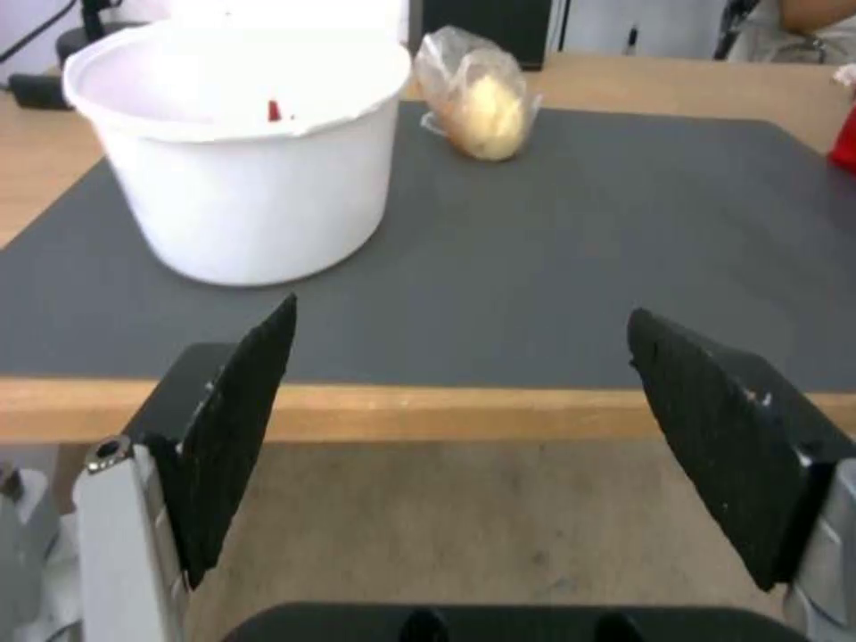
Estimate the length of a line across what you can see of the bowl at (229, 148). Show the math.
Real size ≈ 17.9 cm
Edges: (104, 151), (394, 145)
Size in the image = √((394 − 104)² + (151 − 145)²) = 290 px
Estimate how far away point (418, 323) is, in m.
0.29
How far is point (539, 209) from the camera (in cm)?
39.2
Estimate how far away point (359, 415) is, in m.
0.25
